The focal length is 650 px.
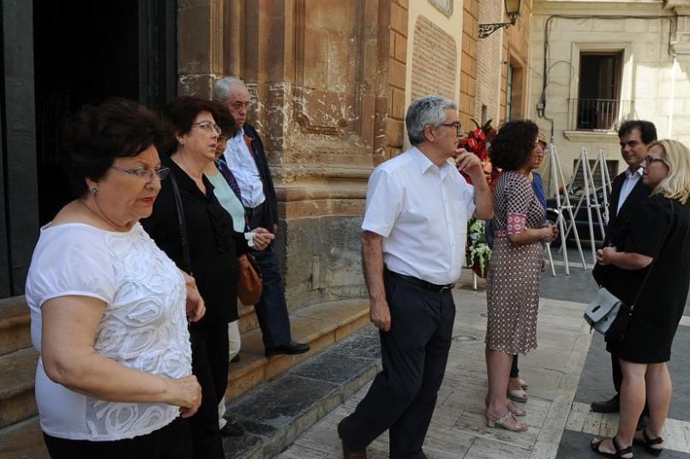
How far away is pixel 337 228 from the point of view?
5598 mm

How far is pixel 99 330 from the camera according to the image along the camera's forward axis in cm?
156

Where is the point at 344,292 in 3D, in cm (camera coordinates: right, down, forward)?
(-1, 55, 568)

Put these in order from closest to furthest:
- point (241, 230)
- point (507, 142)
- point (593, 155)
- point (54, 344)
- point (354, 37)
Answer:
point (54, 344) < point (241, 230) < point (507, 142) < point (354, 37) < point (593, 155)

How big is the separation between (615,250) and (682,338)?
10.7 feet

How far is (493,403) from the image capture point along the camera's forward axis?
12.2 ft

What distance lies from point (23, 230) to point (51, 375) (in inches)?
88.0

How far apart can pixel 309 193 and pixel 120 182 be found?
12.3 feet

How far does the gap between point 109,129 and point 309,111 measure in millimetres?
3868

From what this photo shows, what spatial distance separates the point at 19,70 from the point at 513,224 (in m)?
2.74

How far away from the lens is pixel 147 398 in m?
1.55

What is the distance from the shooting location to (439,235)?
290 centimetres

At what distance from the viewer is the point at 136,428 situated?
164 cm

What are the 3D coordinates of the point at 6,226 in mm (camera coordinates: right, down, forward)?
(-1727, -17, 3348)

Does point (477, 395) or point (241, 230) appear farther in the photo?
point (477, 395)

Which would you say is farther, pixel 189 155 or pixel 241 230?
pixel 241 230

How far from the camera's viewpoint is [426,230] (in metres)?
2.88

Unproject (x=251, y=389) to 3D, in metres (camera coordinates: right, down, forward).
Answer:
(-0.55, 0.95, 3.85)

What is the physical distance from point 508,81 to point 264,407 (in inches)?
547

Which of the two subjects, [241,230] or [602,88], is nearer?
[241,230]

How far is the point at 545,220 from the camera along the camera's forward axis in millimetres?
3754

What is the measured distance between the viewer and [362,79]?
5.79m

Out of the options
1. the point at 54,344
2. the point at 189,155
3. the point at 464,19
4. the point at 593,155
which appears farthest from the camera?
the point at 593,155
